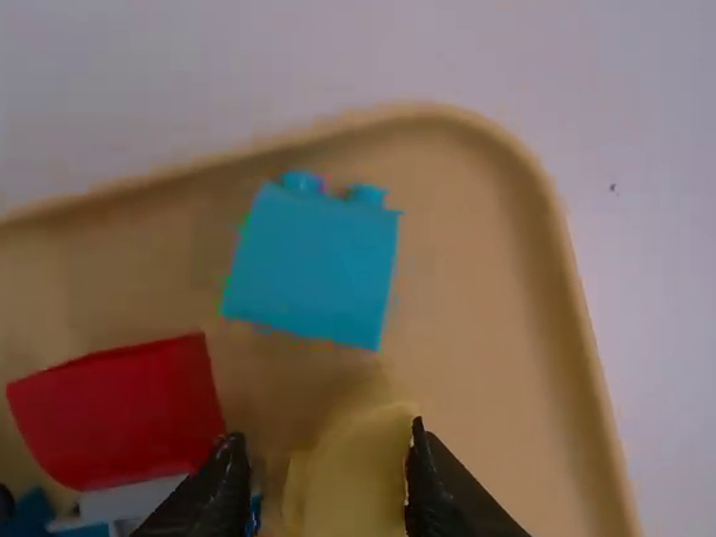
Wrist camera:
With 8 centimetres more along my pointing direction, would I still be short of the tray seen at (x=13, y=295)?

No.

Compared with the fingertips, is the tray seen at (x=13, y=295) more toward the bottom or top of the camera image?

The tray seen at (x=13, y=295) is nearer the top of the camera image than the fingertips.

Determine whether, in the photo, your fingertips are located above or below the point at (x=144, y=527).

The fingertips appear above the point at (x=144, y=527) in the photo.

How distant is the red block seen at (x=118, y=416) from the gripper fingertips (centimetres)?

approx 4.5 centimetres

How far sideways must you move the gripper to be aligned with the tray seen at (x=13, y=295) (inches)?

Roughly 3.2 inches to the left.

